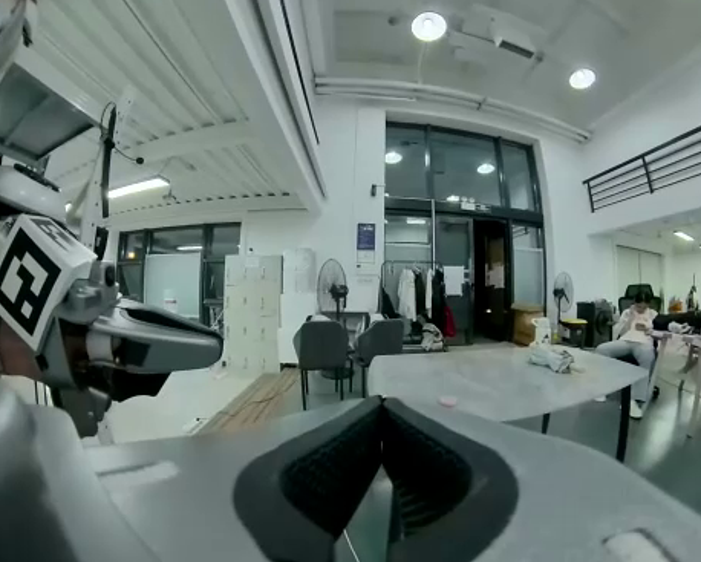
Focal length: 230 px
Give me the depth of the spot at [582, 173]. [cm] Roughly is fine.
~355cm.

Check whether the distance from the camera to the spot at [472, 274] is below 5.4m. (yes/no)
Yes.

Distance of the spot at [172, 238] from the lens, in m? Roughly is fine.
~4.20m.

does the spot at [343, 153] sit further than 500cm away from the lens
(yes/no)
No.

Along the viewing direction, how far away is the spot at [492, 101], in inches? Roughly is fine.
~130in.

